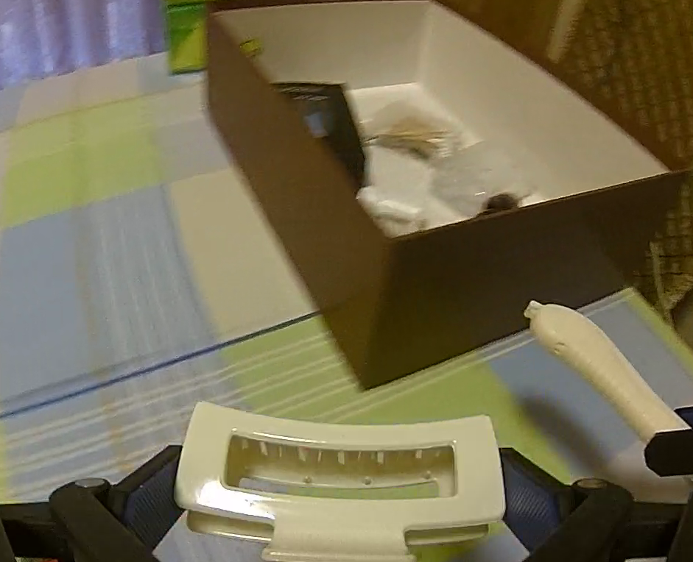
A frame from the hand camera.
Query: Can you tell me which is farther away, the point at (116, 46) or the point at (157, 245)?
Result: point at (116, 46)
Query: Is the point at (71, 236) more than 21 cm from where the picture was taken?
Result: yes
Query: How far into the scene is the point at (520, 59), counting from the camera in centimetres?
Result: 44.9
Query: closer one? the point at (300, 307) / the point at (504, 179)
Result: point at (300, 307)
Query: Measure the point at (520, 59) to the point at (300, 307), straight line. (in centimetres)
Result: 29.9
